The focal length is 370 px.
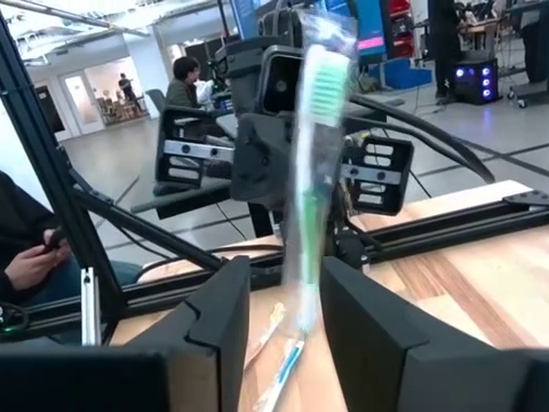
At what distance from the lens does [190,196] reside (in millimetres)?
943

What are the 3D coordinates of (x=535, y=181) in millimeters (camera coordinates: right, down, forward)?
(1799, -169, 2666)

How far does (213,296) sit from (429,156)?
145.65 inches

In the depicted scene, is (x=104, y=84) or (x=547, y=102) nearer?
(x=547, y=102)

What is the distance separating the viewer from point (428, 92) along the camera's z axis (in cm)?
551.3

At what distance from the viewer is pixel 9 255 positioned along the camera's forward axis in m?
1.063

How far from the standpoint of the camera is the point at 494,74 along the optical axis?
4.473 metres

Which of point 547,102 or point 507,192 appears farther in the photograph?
point 547,102

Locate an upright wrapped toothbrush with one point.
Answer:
[309,172]

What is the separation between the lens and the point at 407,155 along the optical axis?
28.0cm

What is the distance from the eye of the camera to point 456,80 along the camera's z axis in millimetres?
4762

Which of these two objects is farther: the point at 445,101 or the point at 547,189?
the point at 445,101

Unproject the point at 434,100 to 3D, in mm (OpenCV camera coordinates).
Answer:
(2153, -1436, 5165)

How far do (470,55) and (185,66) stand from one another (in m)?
3.521

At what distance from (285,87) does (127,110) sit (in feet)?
16.916

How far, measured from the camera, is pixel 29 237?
1139 mm

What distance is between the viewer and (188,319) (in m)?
0.066

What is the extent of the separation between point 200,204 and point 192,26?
4504 mm
